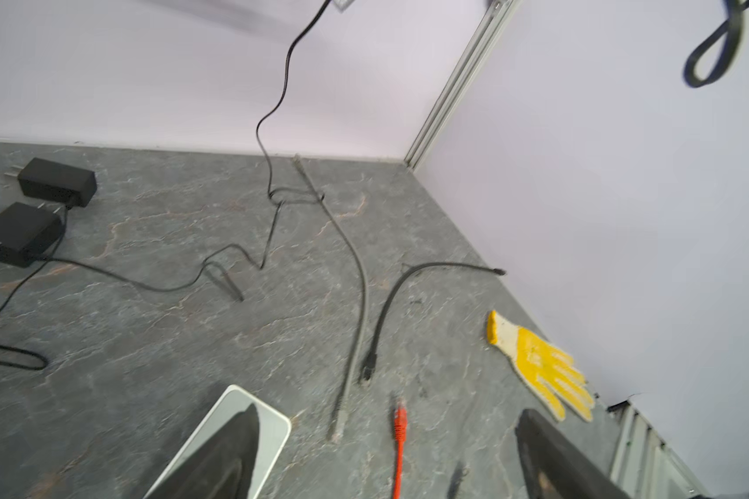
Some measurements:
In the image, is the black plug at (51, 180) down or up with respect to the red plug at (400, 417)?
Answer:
up
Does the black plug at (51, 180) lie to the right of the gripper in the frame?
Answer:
no
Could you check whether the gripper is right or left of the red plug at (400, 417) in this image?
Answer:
left
